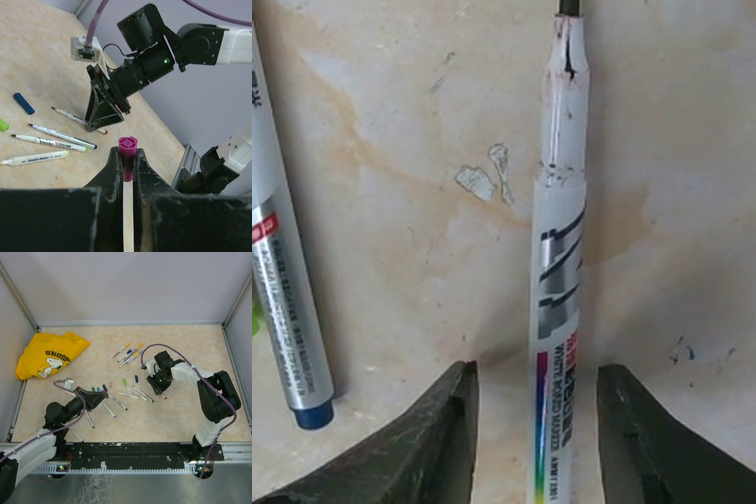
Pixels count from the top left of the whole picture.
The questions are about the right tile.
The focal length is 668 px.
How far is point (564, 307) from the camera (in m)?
0.134
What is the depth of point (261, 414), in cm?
16.8
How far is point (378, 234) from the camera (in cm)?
14.0
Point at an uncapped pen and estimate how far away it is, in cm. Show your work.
Location: (558, 238)
Edges: (530, 260), (581, 263)
Size in the image = sqrt((581 - 530)^2 + (263 - 260)^2) = 51 px
True size ≈ 1.0 cm
Distance = focal length * true size / size in the image = 668 * 1.0 / 51 = 13.1 cm
